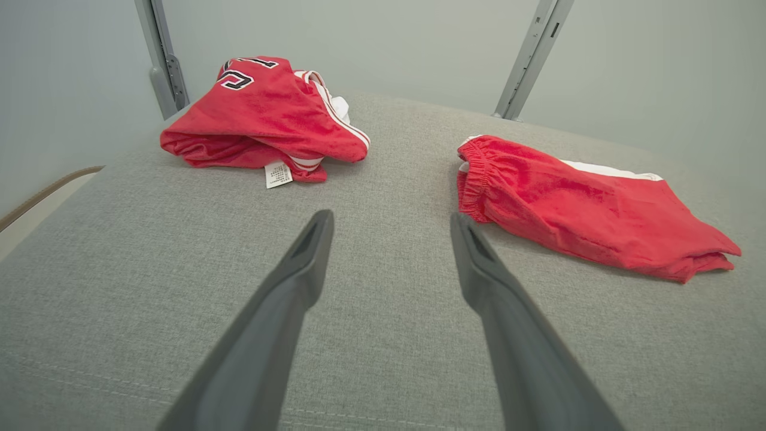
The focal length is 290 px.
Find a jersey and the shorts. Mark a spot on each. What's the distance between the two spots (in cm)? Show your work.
Jersey: pixel (264, 116), depth ≈ 26.9 cm
Shorts: pixel (574, 203), depth ≈ 27.4 cm
Gap across the image ≈ 30.3 cm
Depth gap = 27.4 - 26.9 = 0.5 cm
Distance = sqrt(gap across the image^2 + depth gap^2) = sqrt(30.3^2 + 0.5^2) = 30.3 cm
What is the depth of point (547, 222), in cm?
25.8
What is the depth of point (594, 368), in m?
0.22
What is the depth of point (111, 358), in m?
0.18
